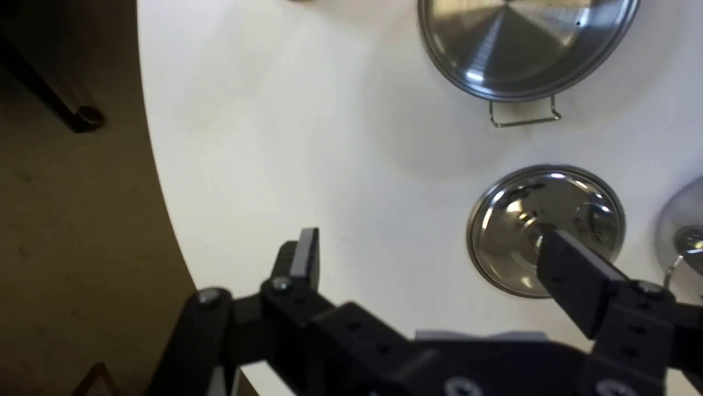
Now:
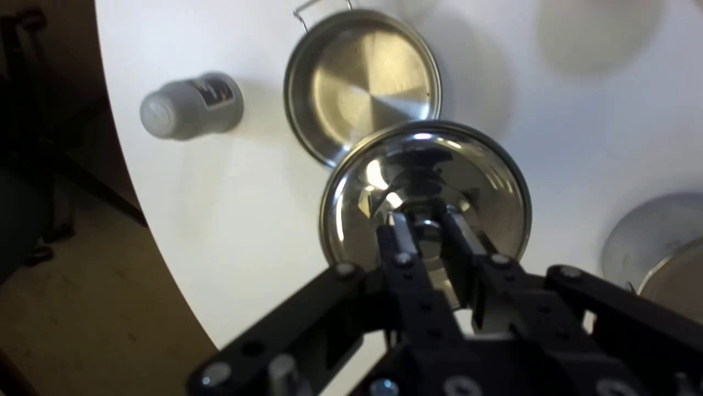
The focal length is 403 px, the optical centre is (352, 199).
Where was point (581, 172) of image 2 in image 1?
out of view
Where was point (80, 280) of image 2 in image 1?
out of view
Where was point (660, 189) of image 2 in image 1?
out of view
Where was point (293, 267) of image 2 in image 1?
[331, 199]
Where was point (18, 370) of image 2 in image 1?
out of view
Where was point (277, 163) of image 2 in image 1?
[356, 59]
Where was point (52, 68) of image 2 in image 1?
out of view
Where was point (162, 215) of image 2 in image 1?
[170, 95]
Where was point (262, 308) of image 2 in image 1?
[273, 243]
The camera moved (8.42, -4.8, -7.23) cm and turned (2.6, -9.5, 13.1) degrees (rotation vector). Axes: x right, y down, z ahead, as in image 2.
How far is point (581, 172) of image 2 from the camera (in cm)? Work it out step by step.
Same point in image 1: out of view, so can't triangulate
Depth ≈ 26.5 cm
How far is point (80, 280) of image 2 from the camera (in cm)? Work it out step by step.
Same point in image 1: out of view, so can't triangulate
Depth ≈ 148.8 cm
